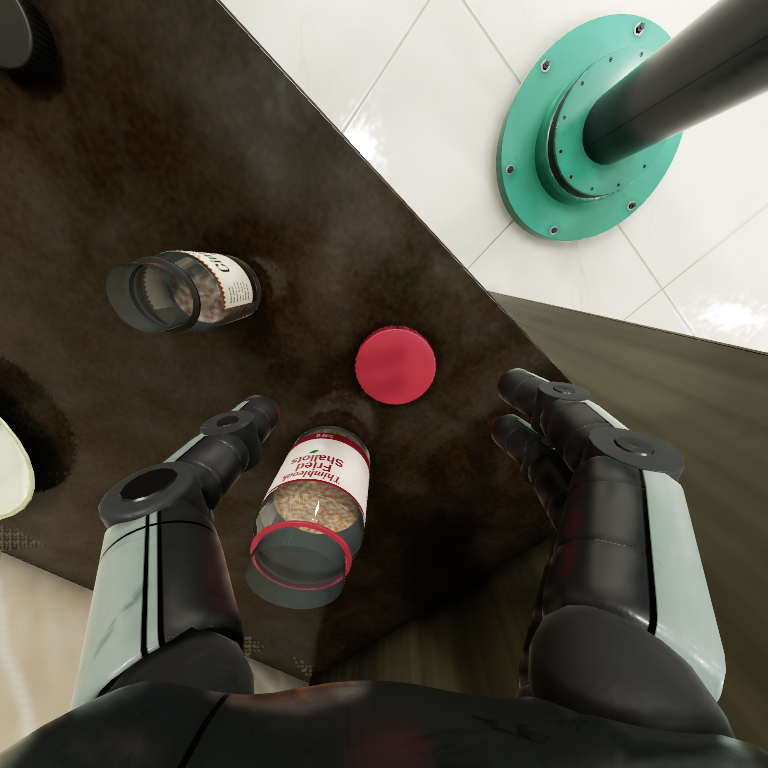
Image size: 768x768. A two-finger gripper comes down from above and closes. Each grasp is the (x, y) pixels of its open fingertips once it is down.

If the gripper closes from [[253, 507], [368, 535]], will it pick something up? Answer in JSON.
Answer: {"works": true}

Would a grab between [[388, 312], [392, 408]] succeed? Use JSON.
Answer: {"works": true}

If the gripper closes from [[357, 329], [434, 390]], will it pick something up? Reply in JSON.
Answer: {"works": true}

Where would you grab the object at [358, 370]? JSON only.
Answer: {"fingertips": [[344, 367], [446, 360]]}

